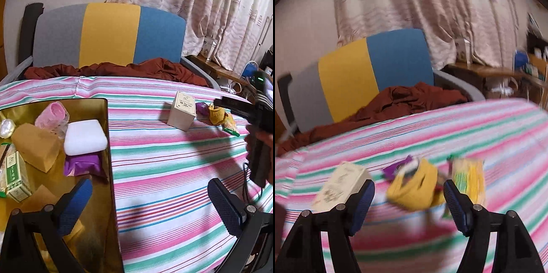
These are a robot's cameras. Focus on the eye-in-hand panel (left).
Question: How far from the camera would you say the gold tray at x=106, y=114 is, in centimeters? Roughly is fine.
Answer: Approx. 21 cm

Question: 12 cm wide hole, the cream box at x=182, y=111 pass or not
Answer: Yes

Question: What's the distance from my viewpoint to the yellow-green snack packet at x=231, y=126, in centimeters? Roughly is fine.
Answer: Approx. 36 cm

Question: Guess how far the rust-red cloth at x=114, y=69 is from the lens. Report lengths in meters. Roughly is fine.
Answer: Approx. 0.44 m

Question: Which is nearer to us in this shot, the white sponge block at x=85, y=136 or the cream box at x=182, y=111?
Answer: The white sponge block

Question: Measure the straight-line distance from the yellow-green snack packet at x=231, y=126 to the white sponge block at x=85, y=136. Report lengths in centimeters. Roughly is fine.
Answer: Approx. 38 cm

